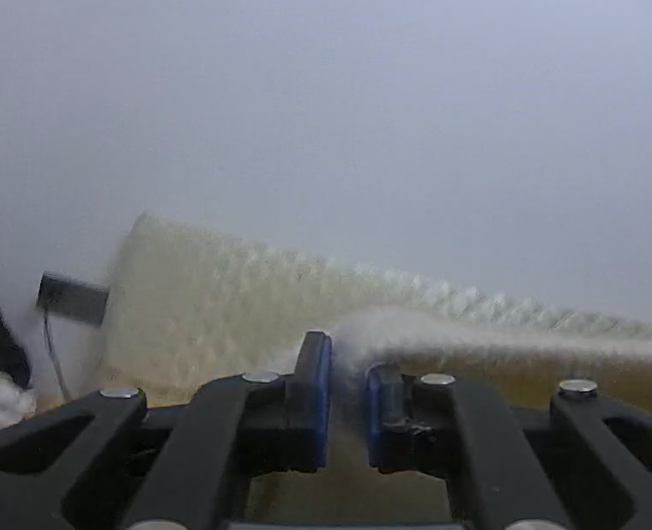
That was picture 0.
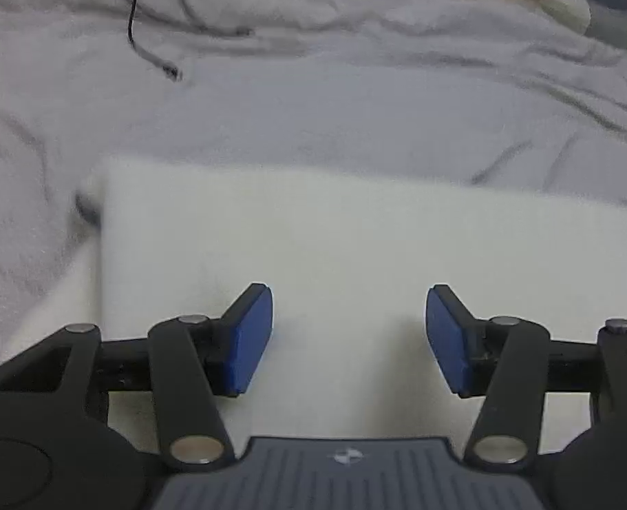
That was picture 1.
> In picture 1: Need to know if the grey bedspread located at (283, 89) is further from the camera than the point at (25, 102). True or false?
true
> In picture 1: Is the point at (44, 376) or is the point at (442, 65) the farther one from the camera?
point at (442, 65)
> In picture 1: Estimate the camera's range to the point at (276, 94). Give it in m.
0.5
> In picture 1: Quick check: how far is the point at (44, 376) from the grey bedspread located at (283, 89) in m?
0.4
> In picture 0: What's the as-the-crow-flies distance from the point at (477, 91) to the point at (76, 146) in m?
1.0
